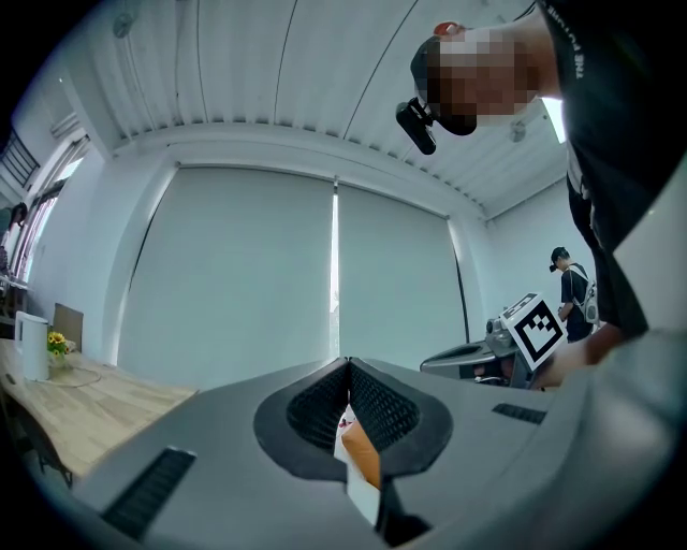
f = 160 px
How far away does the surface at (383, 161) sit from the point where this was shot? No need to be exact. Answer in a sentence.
Seen from the camera, the surface at (383, 161) lies at a depth of 154 cm.
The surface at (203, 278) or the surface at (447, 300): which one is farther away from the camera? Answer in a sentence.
Comparing the surface at (447, 300) and the surface at (203, 278), the more distant object is the surface at (447, 300).
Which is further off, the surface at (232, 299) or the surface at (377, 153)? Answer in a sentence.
Of the surface at (232, 299) and the surface at (377, 153), the one farther from the camera is the surface at (377, 153).
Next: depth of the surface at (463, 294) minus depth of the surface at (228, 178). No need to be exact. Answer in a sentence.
From the viewpoint, the surface at (463, 294) is farther than the surface at (228, 178) by approximately 65 cm.
